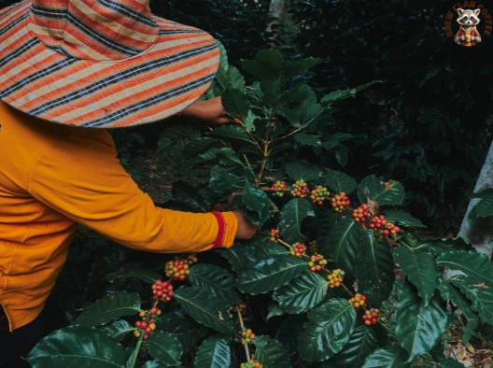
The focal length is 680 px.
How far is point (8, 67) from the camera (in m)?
1.536
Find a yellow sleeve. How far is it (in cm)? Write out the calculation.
Location: (118, 200)
Edges: (37, 159), (228, 247)
Size in the image = √((228 − 37)² + (247 − 159)²) = 210 px
Real size ≈ 48.0 cm
Distance = focal length × real size ÷ size in the image = 680 × 48.0 ÷ 210 = 155.4 cm
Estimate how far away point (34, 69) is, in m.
1.501
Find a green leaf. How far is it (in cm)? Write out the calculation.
Location: (419, 321)
Edges: (408, 281), (423, 353)
Size in the image = √((423 − 408)² + (353 − 281)²) = 74 px
Real size ≈ 15.9 cm
Distance = focal length × real size ÷ size in the image = 680 × 15.9 ÷ 74 = 146.1 cm
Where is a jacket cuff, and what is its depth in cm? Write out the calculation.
Location: (225, 229)
Edges: (223, 247), (227, 212)
Size in the image = √((227 − 223)² + (247 − 212)²) = 35 px
Real size ≈ 8.8 cm
Distance = focal length × real size ÷ size in the image = 680 × 8.8 ÷ 35 = 171.0 cm
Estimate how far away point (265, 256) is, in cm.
170.7
